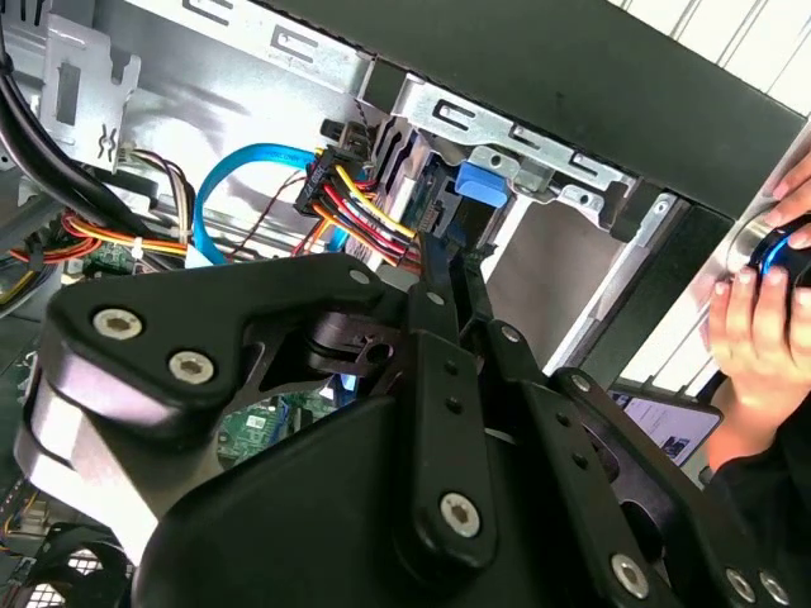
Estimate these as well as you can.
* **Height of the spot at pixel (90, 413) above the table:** 26 centimetres.
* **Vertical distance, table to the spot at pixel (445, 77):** 17 centimetres.
